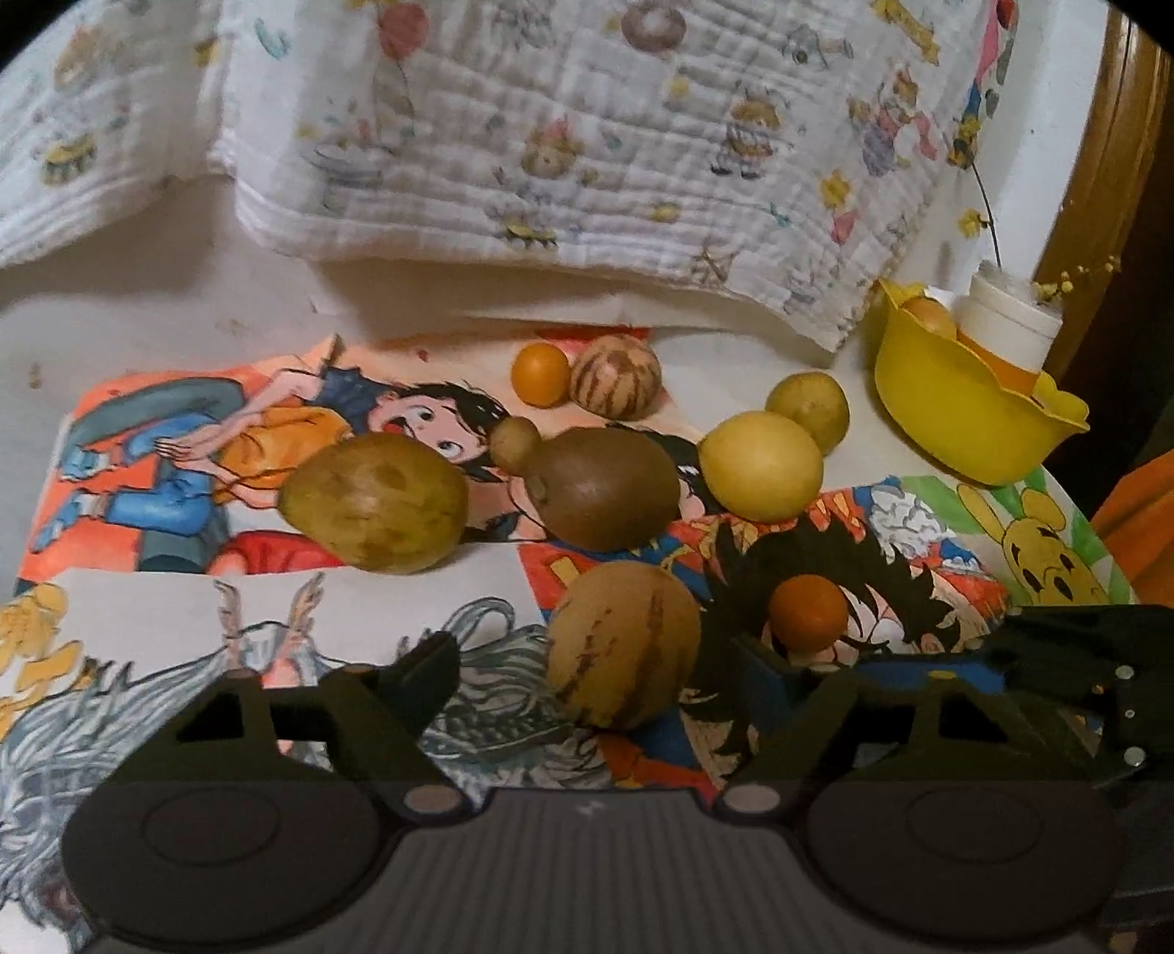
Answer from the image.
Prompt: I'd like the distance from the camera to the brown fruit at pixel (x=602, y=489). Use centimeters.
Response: roughly 21.0cm

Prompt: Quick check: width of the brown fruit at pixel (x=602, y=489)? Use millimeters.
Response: roughly 66mm

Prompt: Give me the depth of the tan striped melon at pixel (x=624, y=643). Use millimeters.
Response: roughly 151mm

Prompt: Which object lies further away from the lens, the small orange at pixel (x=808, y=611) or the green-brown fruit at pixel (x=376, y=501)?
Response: the small orange

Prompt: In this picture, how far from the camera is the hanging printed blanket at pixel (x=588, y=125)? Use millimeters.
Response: roughly 222mm

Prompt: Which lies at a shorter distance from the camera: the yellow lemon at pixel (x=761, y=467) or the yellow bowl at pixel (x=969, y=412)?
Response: the yellow lemon

